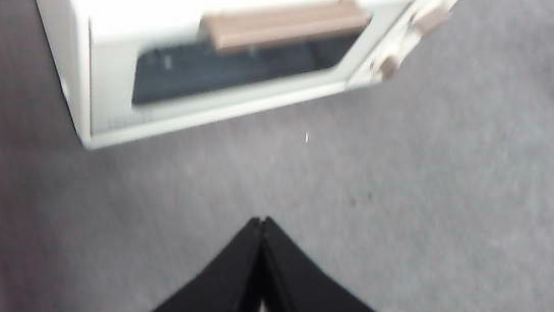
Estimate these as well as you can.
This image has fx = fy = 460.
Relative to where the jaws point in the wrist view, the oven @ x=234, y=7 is 4.4 centimeters up.
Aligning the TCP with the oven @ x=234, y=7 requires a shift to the left.
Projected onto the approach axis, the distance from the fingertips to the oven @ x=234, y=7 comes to 23.5 centimeters.
